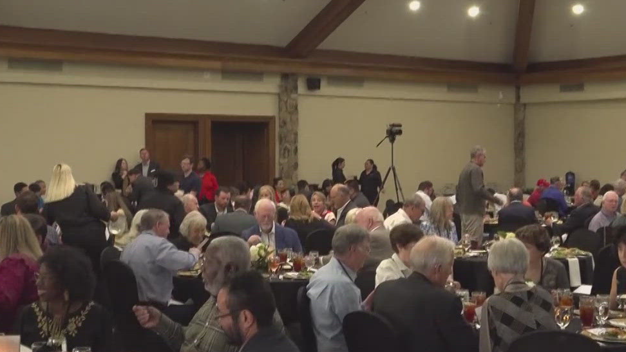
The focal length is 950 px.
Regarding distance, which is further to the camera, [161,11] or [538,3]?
[538,3]

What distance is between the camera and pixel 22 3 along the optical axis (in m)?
12.5

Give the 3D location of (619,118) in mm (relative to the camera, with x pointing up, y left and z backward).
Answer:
(1070, -5708, -17745)

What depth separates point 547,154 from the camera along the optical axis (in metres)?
19.0

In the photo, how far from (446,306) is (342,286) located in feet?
2.59

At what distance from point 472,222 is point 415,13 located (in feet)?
19.6

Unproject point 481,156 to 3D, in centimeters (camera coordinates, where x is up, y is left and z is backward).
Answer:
(22, -193, -1094)

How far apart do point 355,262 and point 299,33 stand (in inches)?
436

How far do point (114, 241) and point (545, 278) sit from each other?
4.61 m

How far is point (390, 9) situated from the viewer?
15498 millimetres

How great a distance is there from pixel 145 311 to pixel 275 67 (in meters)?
12.1

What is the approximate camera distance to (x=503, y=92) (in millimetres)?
18938

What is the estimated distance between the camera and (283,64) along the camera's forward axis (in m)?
15.8

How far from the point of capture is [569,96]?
60.1ft

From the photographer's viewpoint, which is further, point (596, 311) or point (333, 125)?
point (333, 125)

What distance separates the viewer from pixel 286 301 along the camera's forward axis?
661cm

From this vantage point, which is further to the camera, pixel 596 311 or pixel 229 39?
pixel 229 39

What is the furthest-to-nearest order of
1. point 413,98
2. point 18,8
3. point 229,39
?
point 413,98, point 229,39, point 18,8

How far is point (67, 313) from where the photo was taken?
4.02 m

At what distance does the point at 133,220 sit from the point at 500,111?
43.2 ft

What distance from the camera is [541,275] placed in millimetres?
5447

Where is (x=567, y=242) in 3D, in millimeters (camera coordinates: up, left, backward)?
(-608, -2333, -8774)

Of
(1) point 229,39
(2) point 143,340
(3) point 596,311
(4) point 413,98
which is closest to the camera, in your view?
(3) point 596,311
